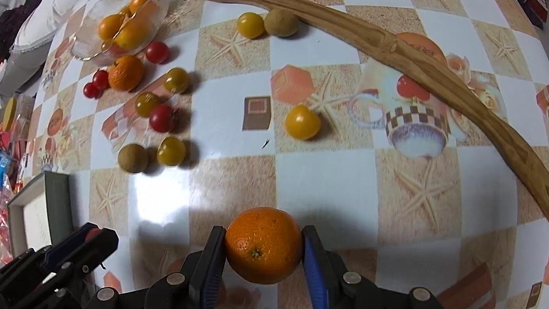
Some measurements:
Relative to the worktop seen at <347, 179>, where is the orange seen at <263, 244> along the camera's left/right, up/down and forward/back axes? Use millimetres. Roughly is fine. 53 millimeters to the left; 26 millimeters down; 49 millimeters back
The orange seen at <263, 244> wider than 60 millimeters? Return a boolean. False
